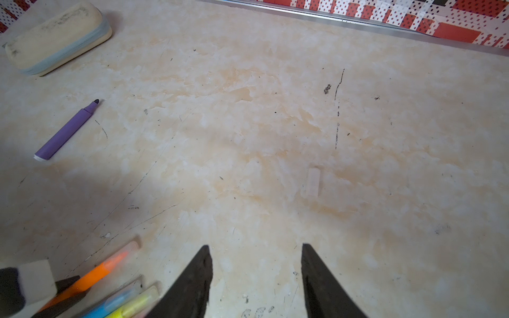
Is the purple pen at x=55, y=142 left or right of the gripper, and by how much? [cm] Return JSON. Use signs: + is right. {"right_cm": -32.6}
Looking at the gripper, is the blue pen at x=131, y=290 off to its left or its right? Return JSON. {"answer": "left"}
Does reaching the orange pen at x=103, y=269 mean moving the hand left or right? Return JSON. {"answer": "left"}
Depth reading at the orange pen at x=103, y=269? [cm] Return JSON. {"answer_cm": 22.2}
